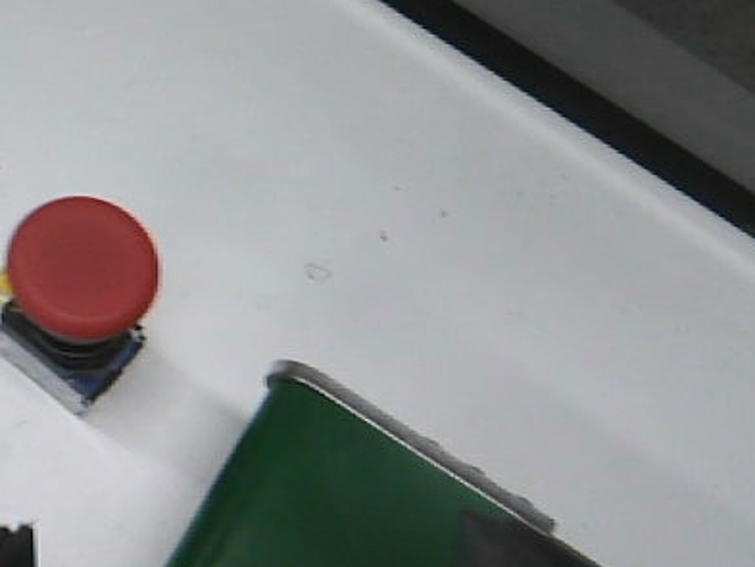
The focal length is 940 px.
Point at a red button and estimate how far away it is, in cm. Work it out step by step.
Position in the image: (81, 258)
Endpoints: (8, 269), (158, 269)
Size in the image = 158 - 8 = 150 px
Physical size ≈ 3.7 cm
Distance from the camera = focal length * physical size / size in the image = 940 * 3.7 / 150 = 23.2 cm
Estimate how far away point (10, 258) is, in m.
0.235
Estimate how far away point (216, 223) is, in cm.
33.1
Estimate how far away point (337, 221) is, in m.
0.340
